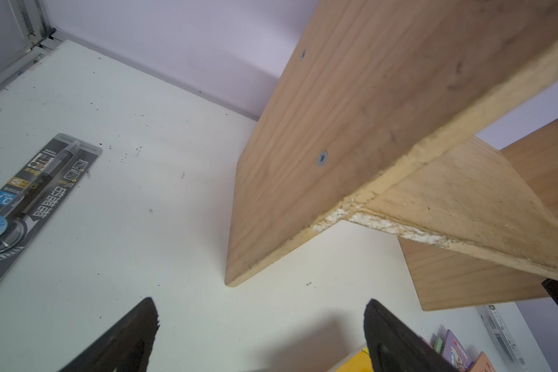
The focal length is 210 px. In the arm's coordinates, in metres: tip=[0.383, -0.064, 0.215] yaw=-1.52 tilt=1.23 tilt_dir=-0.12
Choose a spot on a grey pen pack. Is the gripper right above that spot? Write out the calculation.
Grey pen pack: pixel (64, 165)
Where the gripper would land: (184, 354)
Offset right in the picture ≈ -0.193 m
Offset up in the picture ≈ 0.174 m
Picture right, in the arm's axes = (cos(yaw), sin(yaw)) = (cos(-1.52), sin(-1.52)) = (0.051, -0.999)
Picture up, in the arm's axes = (-sin(yaw), cos(yaw)) = (0.999, 0.051)
Move = offset right × picture right + offset up × picture up = -0.193 × (0.051, -0.999) + 0.174 × (0.999, 0.051) = (0.164, 0.202) m
Target = tip + move = (0.383, -0.064) + (0.164, 0.202) = (0.547, 0.138) m
Length of the move = √(0.164² + 0.202²) = 0.260 m
Lined up (within 0.02 m)? 0.260 ≥ 0.02, so no
